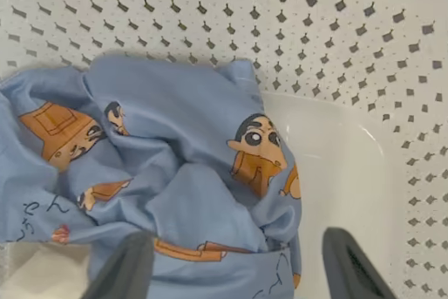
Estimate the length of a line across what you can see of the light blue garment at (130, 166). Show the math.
True span: about 18.0 cm
Edge pixels: (9, 78), (293, 284)
Span in pixels = sqrt((293 - 9)^2 + (284 - 78)^2) = 351 px
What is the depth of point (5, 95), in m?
0.221
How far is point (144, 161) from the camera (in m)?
0.202
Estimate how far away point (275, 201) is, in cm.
19.7
